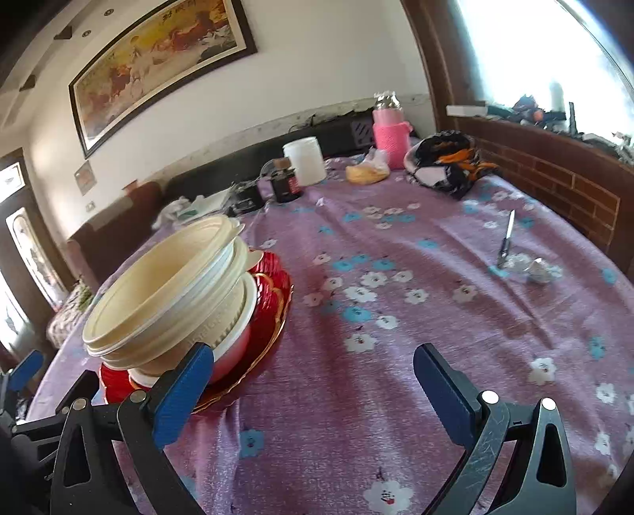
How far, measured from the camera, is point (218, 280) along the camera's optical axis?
0.12 metres

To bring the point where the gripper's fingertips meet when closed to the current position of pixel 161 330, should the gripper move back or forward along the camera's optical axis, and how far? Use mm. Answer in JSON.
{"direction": "back", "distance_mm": 24}

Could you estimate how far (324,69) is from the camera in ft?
4.23

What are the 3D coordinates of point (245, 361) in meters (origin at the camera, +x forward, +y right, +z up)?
(0.150, -0.045, -0.058)

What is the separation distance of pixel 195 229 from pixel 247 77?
1816 mm

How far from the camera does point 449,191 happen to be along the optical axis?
33.6cm

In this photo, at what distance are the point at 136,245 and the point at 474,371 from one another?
1.85 m

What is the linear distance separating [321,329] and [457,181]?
30.9 centimetres

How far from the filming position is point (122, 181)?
1635 millimetres

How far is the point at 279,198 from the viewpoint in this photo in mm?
494

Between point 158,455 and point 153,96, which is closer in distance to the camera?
point 158,455

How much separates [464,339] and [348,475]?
4.84 inches

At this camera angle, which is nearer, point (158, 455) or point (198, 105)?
point (158, 455)

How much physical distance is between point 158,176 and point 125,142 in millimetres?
523

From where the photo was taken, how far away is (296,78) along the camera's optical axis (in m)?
1.33

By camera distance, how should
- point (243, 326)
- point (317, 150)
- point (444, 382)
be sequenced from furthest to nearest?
point (317, 150)
point (243, 326)
point (444, 382)

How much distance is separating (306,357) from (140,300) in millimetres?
157

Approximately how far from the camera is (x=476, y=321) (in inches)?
6.21

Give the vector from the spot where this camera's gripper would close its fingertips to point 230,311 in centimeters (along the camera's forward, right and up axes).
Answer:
(1.6, -5.3, 1.2)

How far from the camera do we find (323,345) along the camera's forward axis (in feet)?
0.61

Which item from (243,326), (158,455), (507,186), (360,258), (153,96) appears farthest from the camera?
(153,96)

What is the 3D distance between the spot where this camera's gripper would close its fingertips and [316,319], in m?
0.08

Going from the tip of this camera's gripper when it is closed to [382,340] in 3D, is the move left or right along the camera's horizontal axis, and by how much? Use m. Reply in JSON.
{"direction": "right", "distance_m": 0.051}

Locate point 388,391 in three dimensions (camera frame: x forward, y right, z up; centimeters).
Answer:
(13.9, 4.9, -7.6)

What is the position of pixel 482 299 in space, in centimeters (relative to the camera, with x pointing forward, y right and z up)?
(17.1, 14.4, -2.2)

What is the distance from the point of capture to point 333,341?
0.19 metres

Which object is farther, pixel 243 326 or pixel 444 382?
pixel 243 326
